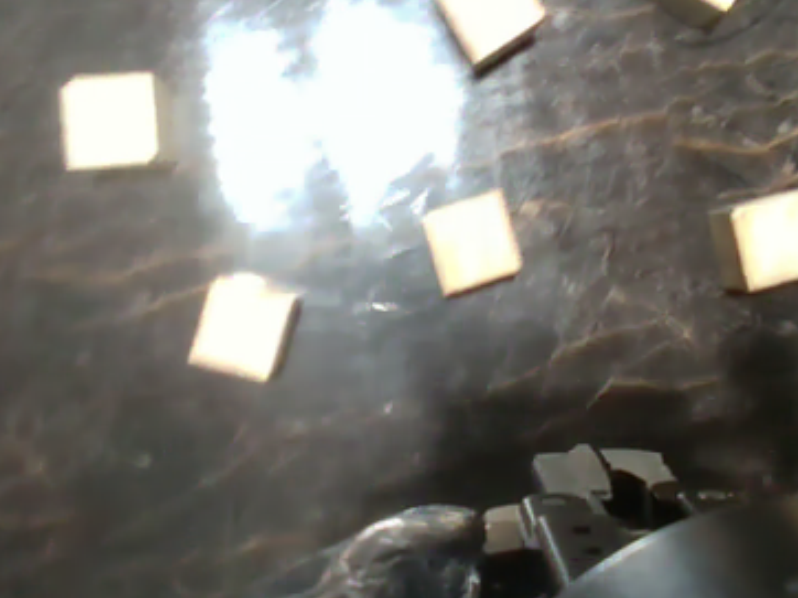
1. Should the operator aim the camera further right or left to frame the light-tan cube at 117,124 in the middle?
Left
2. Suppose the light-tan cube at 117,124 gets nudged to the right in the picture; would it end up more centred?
Yes
